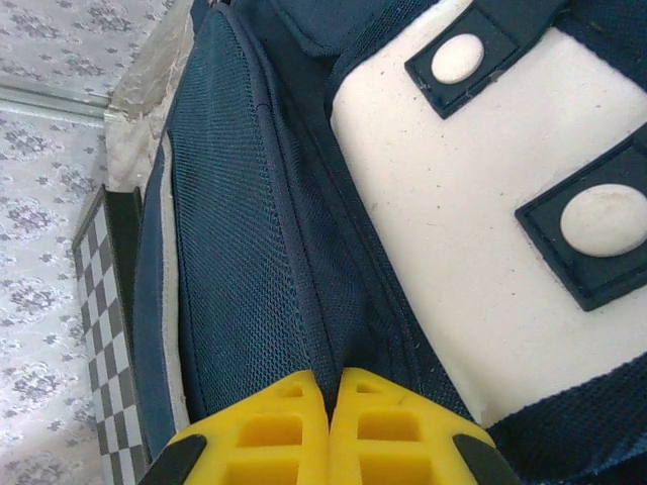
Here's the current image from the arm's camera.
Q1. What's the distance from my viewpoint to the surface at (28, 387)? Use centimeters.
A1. I'd say 51.9 centimeters.

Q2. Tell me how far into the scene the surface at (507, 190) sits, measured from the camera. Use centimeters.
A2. It's about 9.6 centimeters away.

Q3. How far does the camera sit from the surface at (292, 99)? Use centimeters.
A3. Maybe 13.6 centimeters.

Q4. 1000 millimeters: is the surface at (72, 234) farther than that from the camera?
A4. no

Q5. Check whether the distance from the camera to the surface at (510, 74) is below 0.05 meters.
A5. no

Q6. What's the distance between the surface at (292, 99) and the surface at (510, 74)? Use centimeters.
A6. They're about 6.9 centimeters apart.

